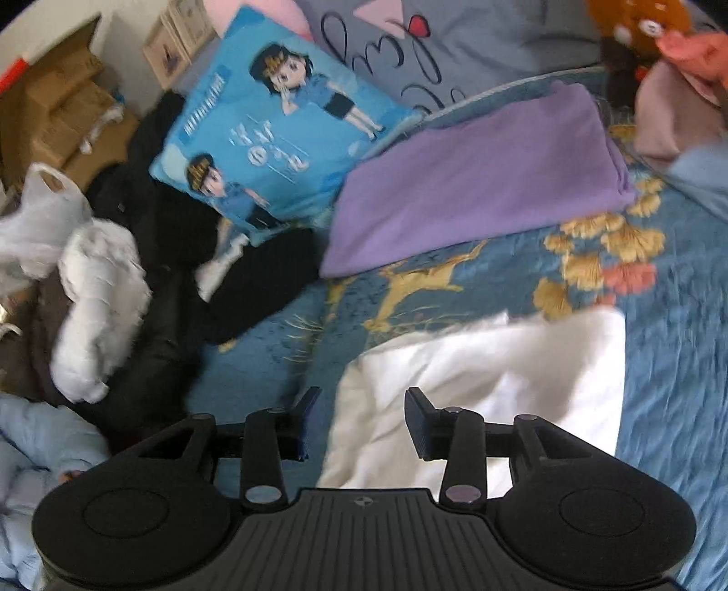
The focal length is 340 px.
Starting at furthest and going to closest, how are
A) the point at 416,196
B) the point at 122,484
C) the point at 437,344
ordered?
1. the point at 416,196
2. the point at 437,344
3. the point at 122,484

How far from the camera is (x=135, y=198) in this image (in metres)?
0.608

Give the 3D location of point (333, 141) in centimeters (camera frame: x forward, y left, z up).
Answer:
(51.7, 5.4, 29.8)

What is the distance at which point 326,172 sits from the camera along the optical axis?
1.795 ft

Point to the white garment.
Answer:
(492,387)

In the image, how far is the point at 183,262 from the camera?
0.671 m

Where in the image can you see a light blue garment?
[32, 455]

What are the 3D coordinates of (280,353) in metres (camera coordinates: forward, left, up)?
(0.484, 0.125, -0.054)

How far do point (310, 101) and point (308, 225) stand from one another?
22.9 centimetres

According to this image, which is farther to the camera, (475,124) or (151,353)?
(151,353)

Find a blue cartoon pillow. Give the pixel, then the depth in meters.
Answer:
(273,137), 0.502 meters

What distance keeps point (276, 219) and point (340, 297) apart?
0.240 m

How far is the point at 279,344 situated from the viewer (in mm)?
490

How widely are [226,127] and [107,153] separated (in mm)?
668

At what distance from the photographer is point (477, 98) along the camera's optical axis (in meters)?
0.470

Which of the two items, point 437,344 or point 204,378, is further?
point 204,378

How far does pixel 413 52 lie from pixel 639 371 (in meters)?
0.589

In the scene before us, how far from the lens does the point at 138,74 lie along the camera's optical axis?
779mm

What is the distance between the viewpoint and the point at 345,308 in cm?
42.8

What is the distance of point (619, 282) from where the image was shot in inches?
8.78
